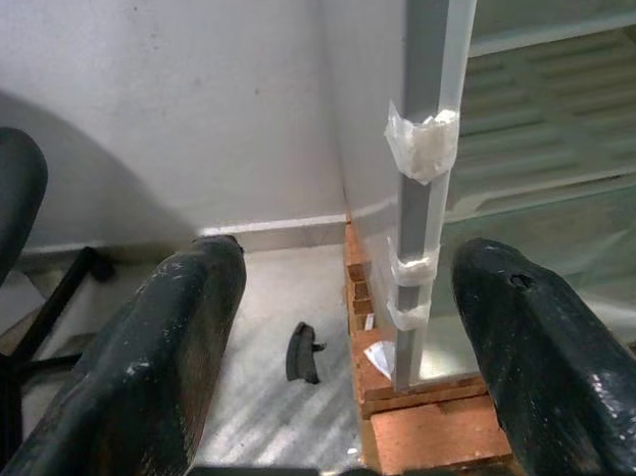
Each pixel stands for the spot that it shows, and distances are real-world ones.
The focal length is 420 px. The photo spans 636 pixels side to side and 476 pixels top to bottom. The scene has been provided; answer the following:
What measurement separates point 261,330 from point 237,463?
251 millimetres

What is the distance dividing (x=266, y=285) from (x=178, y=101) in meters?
0.430

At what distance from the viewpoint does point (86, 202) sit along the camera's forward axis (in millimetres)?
866

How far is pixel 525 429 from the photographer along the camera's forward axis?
0.069 m

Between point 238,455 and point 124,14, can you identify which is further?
point 238,455

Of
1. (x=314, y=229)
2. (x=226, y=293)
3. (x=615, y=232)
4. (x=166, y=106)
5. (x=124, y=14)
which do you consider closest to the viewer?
(x=226, y=293)

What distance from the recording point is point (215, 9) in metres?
0.597

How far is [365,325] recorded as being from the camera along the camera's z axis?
30.16 inches

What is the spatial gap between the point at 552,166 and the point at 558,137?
0.047m

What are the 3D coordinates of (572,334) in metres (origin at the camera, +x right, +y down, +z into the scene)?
(0.037, 0.014, 0.061)

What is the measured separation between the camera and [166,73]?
67.1 centimetres

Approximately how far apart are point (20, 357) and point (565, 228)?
0.962 meters

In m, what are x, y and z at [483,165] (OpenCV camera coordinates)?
(0.170, -0.074, 0.424)

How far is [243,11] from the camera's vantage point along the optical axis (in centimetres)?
59.8

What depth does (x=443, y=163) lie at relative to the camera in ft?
0.787

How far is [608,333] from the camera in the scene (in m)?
0.062

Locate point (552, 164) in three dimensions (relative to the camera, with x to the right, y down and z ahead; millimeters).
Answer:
(236, -74, 412)

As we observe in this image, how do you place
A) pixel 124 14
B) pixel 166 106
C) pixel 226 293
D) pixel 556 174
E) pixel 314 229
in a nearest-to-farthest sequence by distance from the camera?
1. pixel 226 293
2. pixel 556 174
3. pixel 124 14
4. pixel 166 106
5. pixel 314 229

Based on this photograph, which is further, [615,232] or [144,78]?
[144,78]

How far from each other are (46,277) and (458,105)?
1.088 m

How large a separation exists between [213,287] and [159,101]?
0.720m

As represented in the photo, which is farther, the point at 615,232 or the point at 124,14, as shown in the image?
the point at 124,14

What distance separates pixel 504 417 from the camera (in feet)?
0.250
